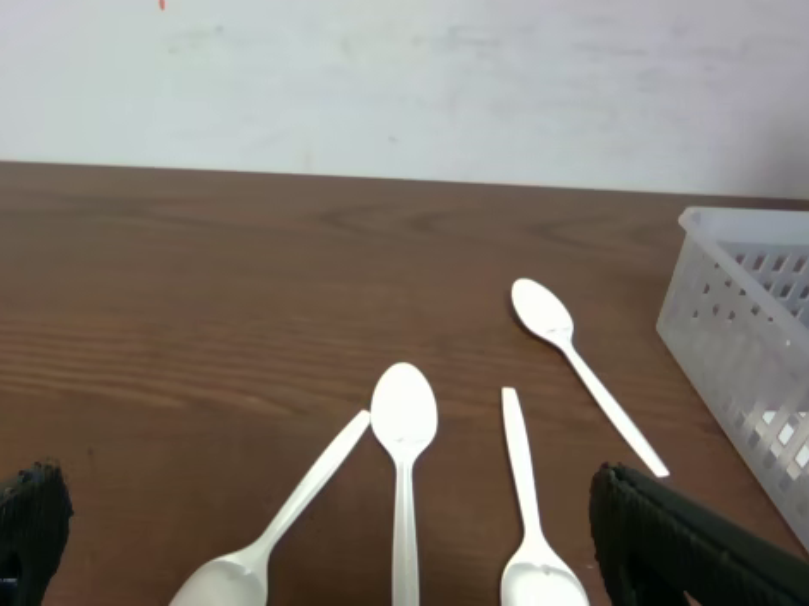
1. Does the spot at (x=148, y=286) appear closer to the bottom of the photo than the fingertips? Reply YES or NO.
NO.
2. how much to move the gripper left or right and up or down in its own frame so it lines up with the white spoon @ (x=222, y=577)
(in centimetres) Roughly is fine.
Left: 4 centimetres, then down: 14 centimetres.
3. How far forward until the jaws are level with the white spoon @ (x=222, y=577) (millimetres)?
89 millimetres.
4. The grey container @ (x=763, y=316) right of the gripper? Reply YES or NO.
YES.
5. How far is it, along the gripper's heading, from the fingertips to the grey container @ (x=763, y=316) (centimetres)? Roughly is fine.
18 centimetres.
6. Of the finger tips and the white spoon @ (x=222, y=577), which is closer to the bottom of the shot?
The white spoon @ (x=222, y=577).
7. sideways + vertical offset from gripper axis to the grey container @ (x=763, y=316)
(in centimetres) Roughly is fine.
Right: 22 centimetres, then down: 6 centimetres.
